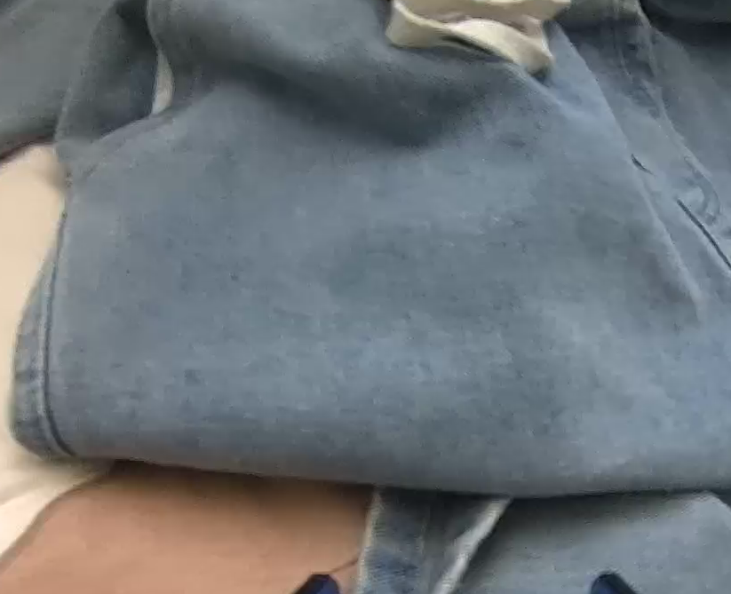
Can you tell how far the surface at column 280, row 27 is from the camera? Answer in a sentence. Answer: From where the picture was taken, the surface at column 280, row 27 is about 171 mm away.
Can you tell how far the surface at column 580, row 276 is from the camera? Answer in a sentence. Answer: From where the picture was taken, the surface at column 580, row 276 is about 160 mm away.
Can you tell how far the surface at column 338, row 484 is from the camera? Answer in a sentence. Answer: From where the picture was taken, the surface at column 338, row 484 is about 159 mm away.
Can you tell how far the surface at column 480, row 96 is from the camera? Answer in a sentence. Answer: From where the picture was taken, the surface at column 480, row 96 is about 166 mm away.
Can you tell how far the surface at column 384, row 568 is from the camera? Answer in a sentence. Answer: From where the picture was taken, the surface at column 384, row 568 is about 141 mm away.
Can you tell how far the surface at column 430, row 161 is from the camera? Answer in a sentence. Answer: From where the picture was taken, the surface at column 430, row 161 is about 169 mm away.
